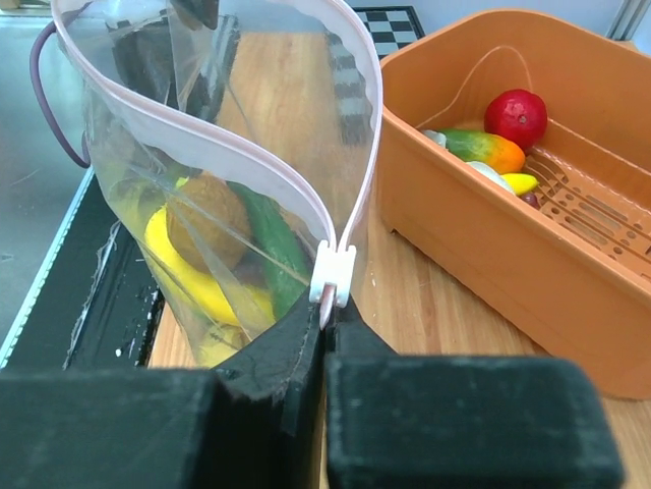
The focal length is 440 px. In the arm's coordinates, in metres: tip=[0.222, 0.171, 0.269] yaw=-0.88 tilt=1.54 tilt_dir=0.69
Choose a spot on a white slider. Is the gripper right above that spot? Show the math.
White slider: pixel (333, 274)
Where the gripper would land: (329, 294)
Gap right in the image ~ 0.001 m
Gap up in the image ~ -0.010 m (measured parallel to the ground, though from here the point appears above the landing spot)
Image right, in the arm's axes = (cos(yaw), sin(yaw)) = (cos(-0.88), sin(-0.88)) = (0.637, -0.771)
Image up, in the arm's axes = (-sin(yaw), cos(yaw)) = (0.771, 0.637)
Move = gap right * image right + gap up * image up = 0.001 * (0.637, -0.771) + (-0.010) * (0.771, 0.637) = (-0.007, -0.007) m
Target = tip + move = (0.222, 0.171) + (-0.007, -0.007) = (0.215, 0.164) m
Length of the move = sqrt((-0.007)**2 + (-0.007)**2) = 0.010 m
Lined up (within 0.02 m)? 0.010 < 0.02, so yes
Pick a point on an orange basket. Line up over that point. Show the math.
Orange basket: pixel (529, 275)
Where the gripper would land: (329, 294)
Gap right in the image ~ 0.161 m
Gap up in the image ~ 0.115 m
Image right, in the arm's axes = (cos(yaw), sin(yaw)) = (cos(-0.88), sin(-0.88)) = (0.637, -0.771)
Image up, in the arm's axes = (-sin(yaw), cos(yaw)) = (0.771, 0.637)
Move = gap right * image right + gap up * image up = 0.161 * (0.637, -0.771) + 0.115 * (0.771, 0.637) = (0.191, -0.051) m
Target = tip + move = (0.222, 0.171) + (0.191, -0.051) = (0.413, 0.120) m
Length of the move = sqrt(0.191**2 + (-0.051)**2) = 0.198 m
Lined up already (within 0.02 m)? 0.198 >= 0.02, so no
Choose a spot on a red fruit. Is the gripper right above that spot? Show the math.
Red fruit: pixel (516, 116)
Where the gripper would land: (329, 294)
Gap right in the image ~ 0.210 m
Gap up in the image ~ 0.342 m
Image right, in the arm's axes = (cos(yaw), sin(yaw)) = (cos(-0.88), sin(-0.88)) = (0.637, -0.771)
Image up, in the arm's axes = (-sin(yaw), cos(yaw)) = (0.771, 0.637)
Move = gap right * image right + gap up * image up = 0.210 * (0.637, -0.771) + 0.342 * (0.771, 0.637) = (0.397, 0.056) m
Target = tip + move = (0.222, 0.171) + (0.397, 0.056) = (0.619, 0.227) m
Length of the move = sqrt(0.397**2 + 0.056**2) = 0.401 m
Lined up (within 0.02 m)? 0.401 >= 0.02, so no
